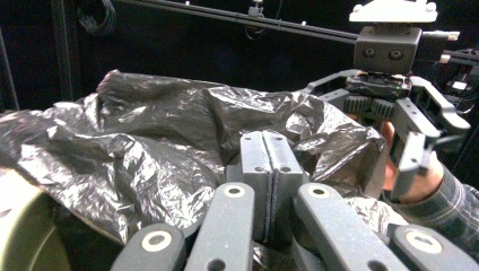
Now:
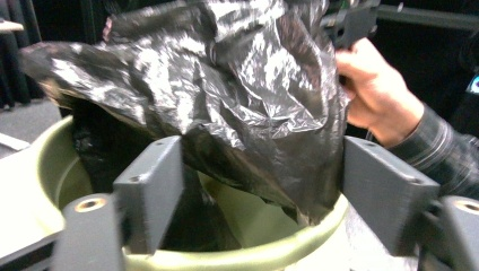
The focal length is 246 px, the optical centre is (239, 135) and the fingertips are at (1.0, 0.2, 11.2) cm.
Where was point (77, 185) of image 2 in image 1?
[53, 266]
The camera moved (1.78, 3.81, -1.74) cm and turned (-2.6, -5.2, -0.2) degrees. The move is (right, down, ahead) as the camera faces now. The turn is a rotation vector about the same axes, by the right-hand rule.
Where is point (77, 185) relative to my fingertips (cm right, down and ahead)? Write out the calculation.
Same point in image 1: (53, 266)
Lens distortion: small
Without the rotation = (53, 266) rotated by (2.6, 5.2, 0.2) degrees = (89, 244)
Shift in y = 244 - 185 = 59 px
Pixels from centre = 244 - 135 = 109 px
Depth = (focal length × move down - pixels from centre × move ahead) / shift = (246 × 3.81 - 109 × (-1.74)) / 59 = (937.26 - (-189.66)) / 59 = 1126.92 / 59 = 19.1 cm
Right of the camera ≈ -12.7 cm
Down from the camera ≈ 4.0 cm
Offset = (right, down, depth) - fingertips = (-12.7, 4.0, 19.1) - (1.0, 0.2, 11.2) = (-13.7, 3.8, 7.9) cm
Would closing now pinch that exact spot? no
